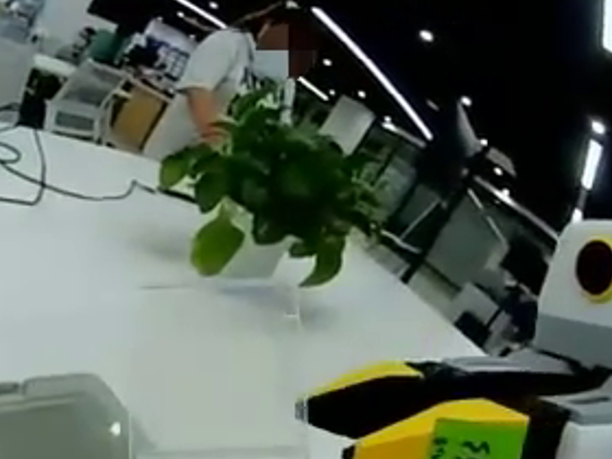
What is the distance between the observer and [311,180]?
0.673 meters

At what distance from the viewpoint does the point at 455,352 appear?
52.39 inches

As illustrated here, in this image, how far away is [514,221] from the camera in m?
5.469

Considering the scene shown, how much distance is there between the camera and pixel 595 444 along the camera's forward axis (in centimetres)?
11.0

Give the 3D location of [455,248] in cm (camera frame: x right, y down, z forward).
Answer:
(194.7, 16.7, 579.9)

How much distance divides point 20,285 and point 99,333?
104mm

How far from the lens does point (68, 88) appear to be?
8.284 ft

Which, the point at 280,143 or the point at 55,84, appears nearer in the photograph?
the point at 280,143

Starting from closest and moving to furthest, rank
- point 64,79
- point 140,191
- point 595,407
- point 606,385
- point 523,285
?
1. point 595,407
2. point 606,385
3. point 140,191
4. point 64,79
5. point 523,285

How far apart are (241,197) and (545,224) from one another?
5530 mm

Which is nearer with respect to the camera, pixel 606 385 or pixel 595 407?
pixel 595 407

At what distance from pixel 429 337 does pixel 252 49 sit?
1.181 m

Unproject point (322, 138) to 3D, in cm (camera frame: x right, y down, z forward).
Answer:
(2.9, -14.7, 74.1)

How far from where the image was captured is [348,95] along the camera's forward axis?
19.203ft

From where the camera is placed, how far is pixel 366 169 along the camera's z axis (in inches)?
29.04

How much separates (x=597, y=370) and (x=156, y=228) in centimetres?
75.8

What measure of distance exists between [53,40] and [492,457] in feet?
14.192

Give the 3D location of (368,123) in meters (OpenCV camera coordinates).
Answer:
(0.822, -1.376, 5.823)

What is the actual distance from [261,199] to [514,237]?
5.450m

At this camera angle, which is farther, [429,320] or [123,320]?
[429,320]

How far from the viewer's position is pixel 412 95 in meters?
5.547

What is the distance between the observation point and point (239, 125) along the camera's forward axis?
73.7cm

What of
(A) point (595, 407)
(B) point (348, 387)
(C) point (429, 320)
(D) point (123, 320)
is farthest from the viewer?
(C) point (429, 320)
